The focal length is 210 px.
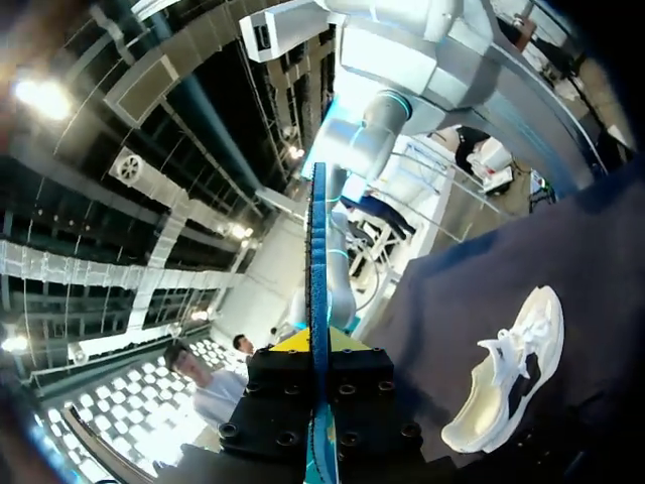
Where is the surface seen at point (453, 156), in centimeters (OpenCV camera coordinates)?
(191.2, -130.3, 245.1)

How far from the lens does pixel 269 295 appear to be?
7138 millimetres

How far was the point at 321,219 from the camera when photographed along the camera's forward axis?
0.319 ft

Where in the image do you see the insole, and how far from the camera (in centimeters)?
(319, 253), 9.1 centimeters

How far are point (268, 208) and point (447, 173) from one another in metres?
6.332

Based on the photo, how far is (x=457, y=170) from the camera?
274.0 centimetres

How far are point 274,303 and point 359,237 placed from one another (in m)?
4.328

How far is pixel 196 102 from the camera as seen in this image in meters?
3.330

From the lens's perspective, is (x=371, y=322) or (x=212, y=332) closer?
(x=371, y=322)

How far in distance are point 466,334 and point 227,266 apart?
7.862 metres

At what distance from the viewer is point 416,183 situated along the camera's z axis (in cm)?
326.6

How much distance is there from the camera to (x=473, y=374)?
20.8 centimetres

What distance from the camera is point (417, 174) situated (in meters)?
3.109

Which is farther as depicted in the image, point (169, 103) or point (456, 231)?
point (169, 103)

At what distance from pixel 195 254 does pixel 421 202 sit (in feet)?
20.643

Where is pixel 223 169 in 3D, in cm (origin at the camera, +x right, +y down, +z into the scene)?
(-277.7, -219.6, 535.3)

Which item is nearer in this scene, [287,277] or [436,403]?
[436,403]

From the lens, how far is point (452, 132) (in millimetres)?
2118
